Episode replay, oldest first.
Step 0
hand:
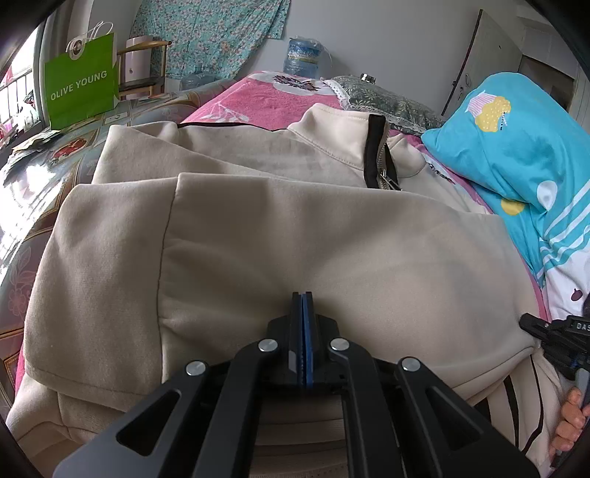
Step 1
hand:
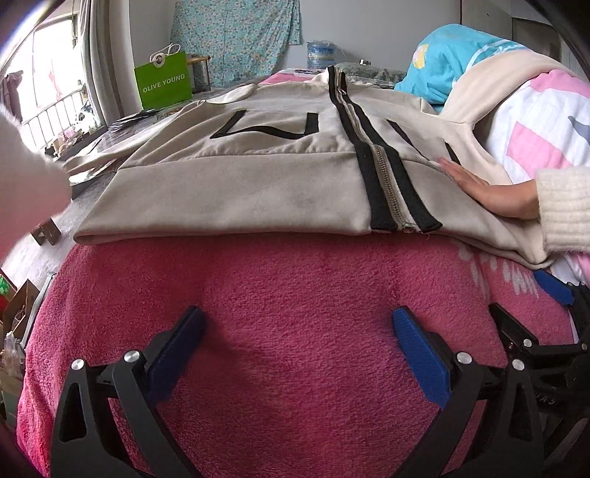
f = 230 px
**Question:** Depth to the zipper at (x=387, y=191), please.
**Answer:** Maybe 153 millimeters.

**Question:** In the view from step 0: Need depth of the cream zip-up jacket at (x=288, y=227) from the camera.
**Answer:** Roughly 104 millimeters from the viewpoint.

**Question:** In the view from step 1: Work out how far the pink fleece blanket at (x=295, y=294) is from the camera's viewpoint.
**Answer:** Maybe 114 millimeters.

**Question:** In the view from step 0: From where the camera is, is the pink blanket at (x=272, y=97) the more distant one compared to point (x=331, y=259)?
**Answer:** Yep.

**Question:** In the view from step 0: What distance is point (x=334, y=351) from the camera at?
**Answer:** 66 millimeters, roughly.

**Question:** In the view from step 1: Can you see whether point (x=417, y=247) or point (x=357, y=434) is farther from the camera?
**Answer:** Probably point (x=417, y=247).

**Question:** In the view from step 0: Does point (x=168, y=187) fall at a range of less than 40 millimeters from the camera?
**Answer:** Nope.

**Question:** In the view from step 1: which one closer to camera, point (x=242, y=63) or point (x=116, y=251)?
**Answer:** Going with point (x=116, y=251).

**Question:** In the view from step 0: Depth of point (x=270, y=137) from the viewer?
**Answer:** About 172 millimeters from the camera.

